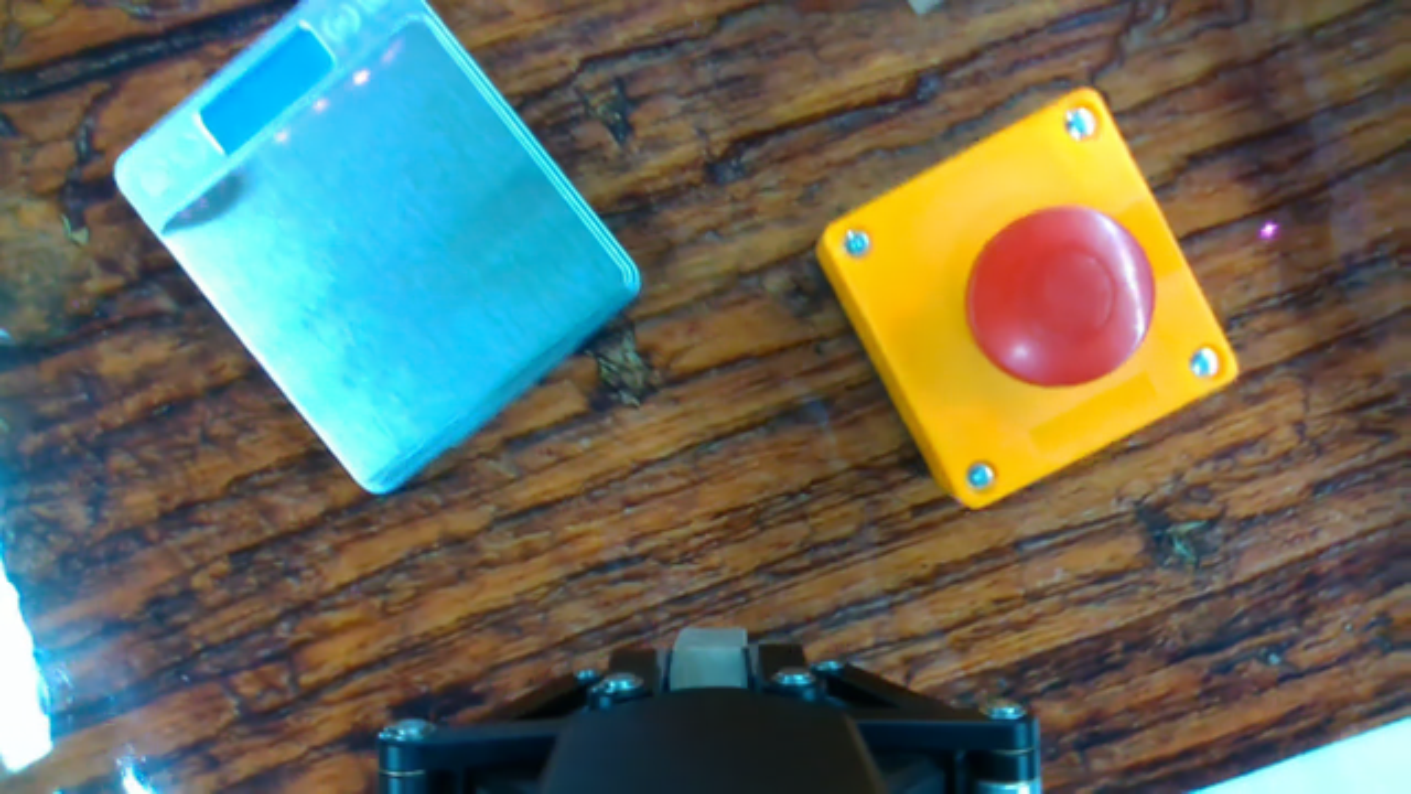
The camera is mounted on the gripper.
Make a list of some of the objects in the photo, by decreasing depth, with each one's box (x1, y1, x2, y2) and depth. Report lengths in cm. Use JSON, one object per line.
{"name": "silver digital pocket scale", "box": [117, 0, 639, 492], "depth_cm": 28.8}
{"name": "yellow emergency stop button", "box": [818, 90, 1237, 507], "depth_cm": 20.8}

